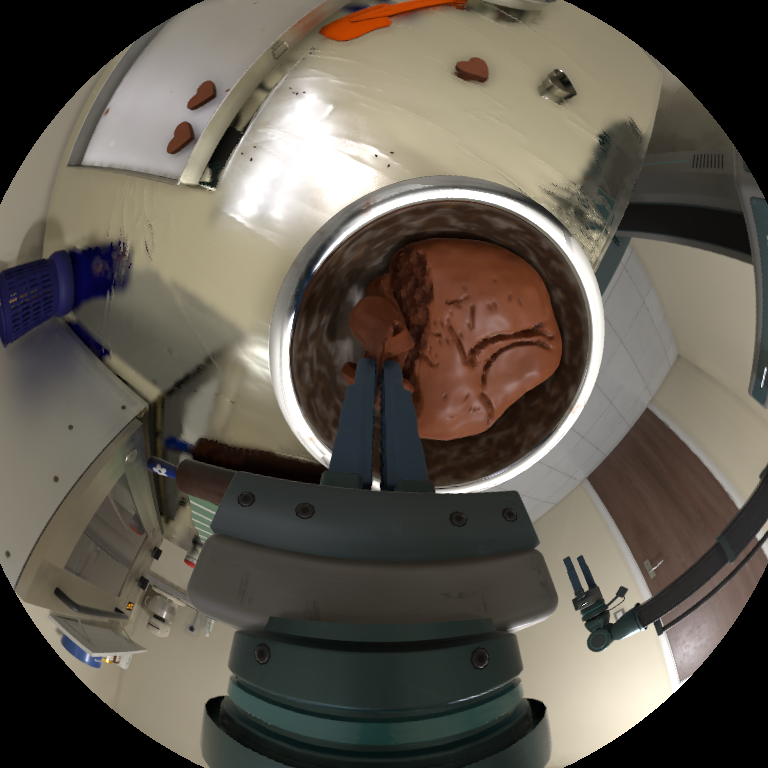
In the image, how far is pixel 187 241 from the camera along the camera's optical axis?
183mm

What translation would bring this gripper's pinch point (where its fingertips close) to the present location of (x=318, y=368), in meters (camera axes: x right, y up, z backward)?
(-0.050, 0.004, -0.038)

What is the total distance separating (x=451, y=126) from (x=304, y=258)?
0.194 m

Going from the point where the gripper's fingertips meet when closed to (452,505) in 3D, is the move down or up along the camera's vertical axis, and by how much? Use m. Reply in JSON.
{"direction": "down", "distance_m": 0.040}

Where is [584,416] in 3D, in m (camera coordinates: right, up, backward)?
(1.266, -0.205, -1.259)

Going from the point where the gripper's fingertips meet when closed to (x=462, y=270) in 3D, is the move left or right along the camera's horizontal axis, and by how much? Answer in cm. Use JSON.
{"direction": "right", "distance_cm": 5.7}

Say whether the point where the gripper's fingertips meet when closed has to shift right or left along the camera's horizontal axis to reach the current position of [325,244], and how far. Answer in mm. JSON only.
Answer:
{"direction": "left", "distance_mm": 29}

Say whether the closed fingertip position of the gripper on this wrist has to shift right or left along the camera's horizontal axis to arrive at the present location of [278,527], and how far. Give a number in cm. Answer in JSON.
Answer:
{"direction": "left", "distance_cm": 2.0}

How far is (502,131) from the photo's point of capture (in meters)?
0.138

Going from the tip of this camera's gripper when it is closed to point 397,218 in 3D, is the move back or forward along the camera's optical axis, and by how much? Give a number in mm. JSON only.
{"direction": "back", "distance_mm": 36}

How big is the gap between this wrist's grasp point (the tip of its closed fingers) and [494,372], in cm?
9.7

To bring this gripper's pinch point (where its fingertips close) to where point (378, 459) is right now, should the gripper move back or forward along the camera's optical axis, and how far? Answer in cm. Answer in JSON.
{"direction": "forward", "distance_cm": 6.6}

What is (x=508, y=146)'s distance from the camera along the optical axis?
5.77 inches

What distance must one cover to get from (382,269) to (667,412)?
7.540 ft

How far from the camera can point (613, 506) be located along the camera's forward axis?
3.971ft

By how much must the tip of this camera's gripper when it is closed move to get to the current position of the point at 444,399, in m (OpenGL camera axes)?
(0.051, -0.021, -0.028)

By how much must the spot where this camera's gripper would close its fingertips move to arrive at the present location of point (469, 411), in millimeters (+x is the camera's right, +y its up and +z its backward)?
(75, -32, -38)

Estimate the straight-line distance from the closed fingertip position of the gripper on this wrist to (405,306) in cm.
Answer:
5.7

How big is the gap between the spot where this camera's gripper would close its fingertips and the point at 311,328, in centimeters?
6.0

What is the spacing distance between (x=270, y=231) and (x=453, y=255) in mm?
164
